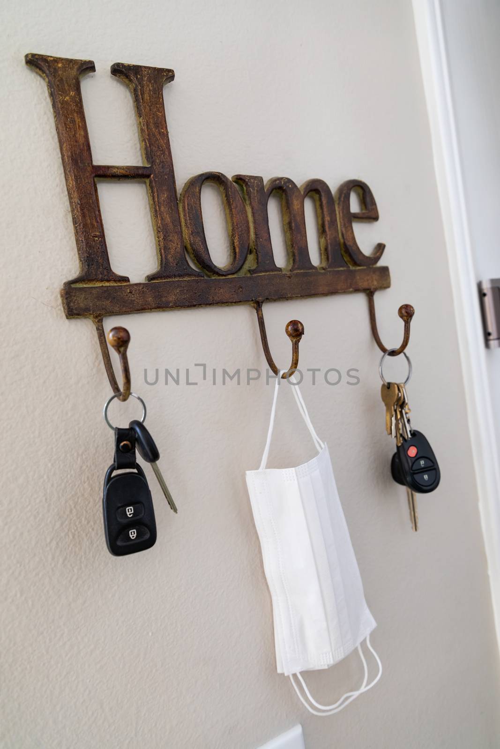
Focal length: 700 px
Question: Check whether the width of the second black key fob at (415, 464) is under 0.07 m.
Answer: Yes.

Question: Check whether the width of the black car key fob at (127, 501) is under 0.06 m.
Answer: Yes.

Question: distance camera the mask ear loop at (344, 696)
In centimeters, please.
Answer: About 57.5 cm.

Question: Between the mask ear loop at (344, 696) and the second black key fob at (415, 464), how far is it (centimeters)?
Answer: About 19.8 cm.

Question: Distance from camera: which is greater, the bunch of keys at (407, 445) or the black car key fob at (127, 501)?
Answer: The bunch of keys.

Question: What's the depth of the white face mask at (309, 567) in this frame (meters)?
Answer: About 0.521 m.

